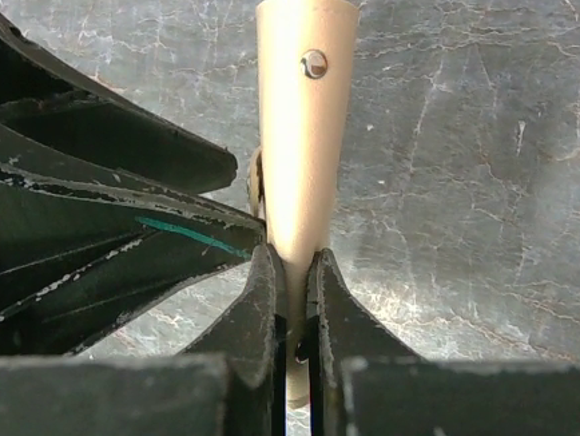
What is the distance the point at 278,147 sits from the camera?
12.6 centimetres

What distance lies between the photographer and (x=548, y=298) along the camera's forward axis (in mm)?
199

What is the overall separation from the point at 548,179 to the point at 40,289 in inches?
7.04

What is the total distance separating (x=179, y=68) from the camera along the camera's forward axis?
30.2cm

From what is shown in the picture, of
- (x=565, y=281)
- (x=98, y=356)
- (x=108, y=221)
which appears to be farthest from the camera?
(x=98, y=356)

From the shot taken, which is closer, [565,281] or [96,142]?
[96,142]

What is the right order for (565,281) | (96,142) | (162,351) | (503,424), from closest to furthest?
(503,424)
(96,142)
(565,281)
(162,351)

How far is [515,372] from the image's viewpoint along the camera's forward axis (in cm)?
3.3

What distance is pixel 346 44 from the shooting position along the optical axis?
0.124 metres

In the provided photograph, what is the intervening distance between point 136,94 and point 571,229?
0.820 feet

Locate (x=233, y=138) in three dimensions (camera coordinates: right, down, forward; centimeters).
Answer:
(-3.0, -4.3, 28.1)

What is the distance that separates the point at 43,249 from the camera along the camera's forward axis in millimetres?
137

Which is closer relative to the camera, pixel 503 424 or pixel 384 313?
pixel 503 424

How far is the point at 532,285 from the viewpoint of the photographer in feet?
0.663

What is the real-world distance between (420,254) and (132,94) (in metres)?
0.203

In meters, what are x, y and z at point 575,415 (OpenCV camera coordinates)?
(0.017, 0.012, 0.032)

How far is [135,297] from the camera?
0.155m

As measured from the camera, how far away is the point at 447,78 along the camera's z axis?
8.63 inches

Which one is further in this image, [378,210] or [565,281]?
[378,210]

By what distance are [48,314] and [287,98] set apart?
3.55 inches

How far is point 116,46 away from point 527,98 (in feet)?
0.816

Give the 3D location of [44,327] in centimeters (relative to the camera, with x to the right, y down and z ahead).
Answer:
(-6.8, 3.0, 14.9)
